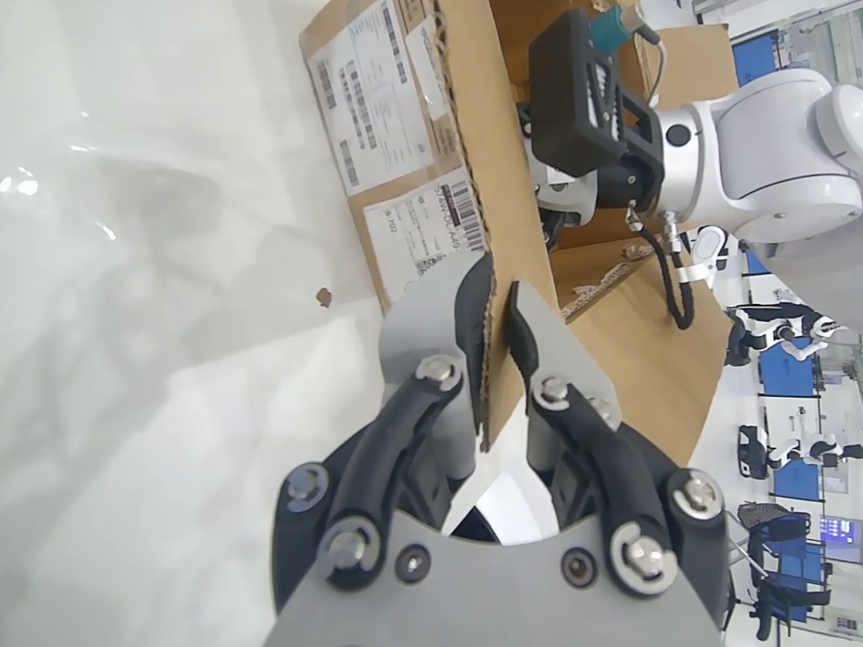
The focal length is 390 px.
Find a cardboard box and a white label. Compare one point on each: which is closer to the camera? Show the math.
Cardboard box: pixel (417, 57), depth ≈ 20.5 cm
White label: pixel (362, 81), depth ≈ 24.0 cm
Compare the depths: 20.5 < 24.0
Closer to the camera: cardboard box
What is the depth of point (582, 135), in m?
0.159
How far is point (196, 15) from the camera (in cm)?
22.3
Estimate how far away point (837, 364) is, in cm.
623.0
